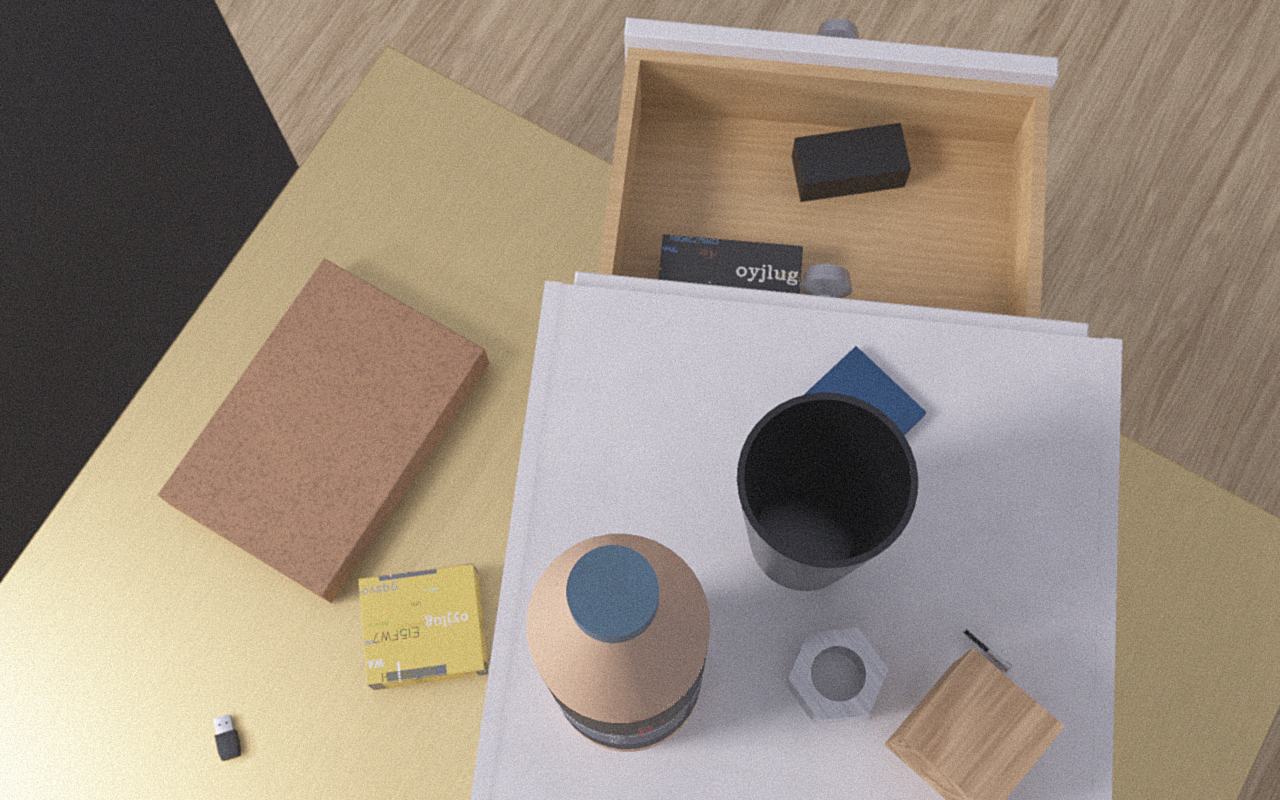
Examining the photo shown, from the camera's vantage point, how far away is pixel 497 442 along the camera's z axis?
47.00 inches

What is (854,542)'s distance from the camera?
70.4 cm

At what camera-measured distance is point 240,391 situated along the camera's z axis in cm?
117.3

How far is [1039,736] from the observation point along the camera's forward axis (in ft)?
2.090

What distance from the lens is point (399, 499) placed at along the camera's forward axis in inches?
46.43

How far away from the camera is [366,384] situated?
1.173 meters

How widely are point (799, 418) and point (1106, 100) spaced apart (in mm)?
1851

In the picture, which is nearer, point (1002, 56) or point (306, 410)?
point (1002, 56)

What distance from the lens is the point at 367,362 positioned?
3.868 feet

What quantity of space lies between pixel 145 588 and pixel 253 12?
4.740ft

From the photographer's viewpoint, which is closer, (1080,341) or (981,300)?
(1080,341)

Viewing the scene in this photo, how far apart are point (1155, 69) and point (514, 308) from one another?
1474 mm

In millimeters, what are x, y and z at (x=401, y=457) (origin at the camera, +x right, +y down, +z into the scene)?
(-180, 43, 1155)

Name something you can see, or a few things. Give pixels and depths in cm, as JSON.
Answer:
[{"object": "block", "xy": [850, 162], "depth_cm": 93.2}, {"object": "cup", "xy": [824, 488], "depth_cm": 71.1}]

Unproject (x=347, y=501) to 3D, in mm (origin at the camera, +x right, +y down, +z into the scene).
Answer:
(-219, 76, 1146)

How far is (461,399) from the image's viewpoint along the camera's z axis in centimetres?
119.4

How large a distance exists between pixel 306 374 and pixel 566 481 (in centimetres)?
50.8

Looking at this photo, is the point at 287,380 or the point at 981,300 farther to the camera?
the point at 287,380
